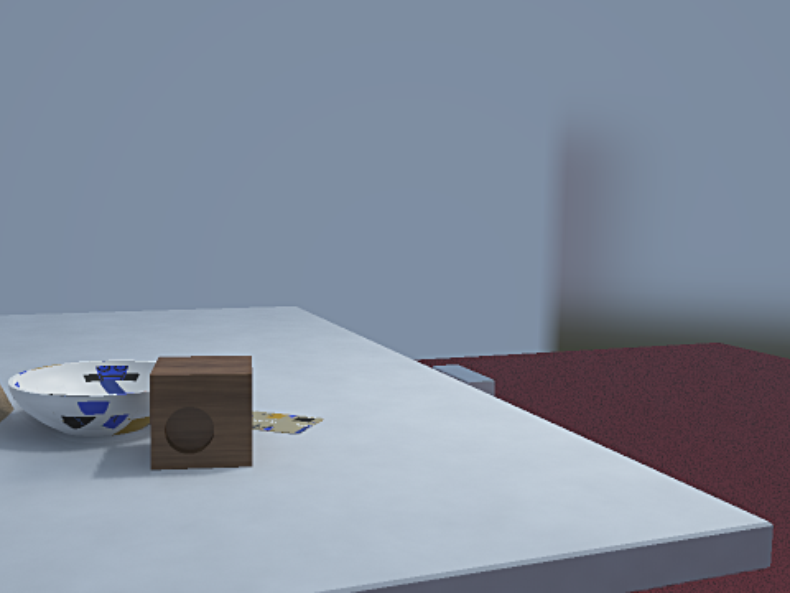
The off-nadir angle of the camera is 83 degrees.
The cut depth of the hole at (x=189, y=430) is 11 millimetres.
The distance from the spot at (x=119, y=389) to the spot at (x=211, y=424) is 193 millimetres.
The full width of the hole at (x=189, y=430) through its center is 34 millimetres.
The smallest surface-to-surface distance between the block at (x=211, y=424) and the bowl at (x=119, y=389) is 5 millimetres.
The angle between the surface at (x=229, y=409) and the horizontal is 90 degrees.
